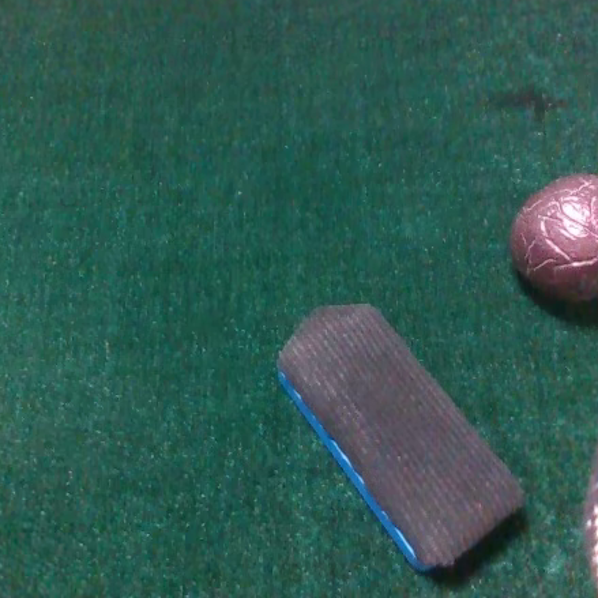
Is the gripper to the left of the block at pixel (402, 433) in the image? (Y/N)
Y
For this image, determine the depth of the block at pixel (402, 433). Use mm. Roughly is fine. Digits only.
343
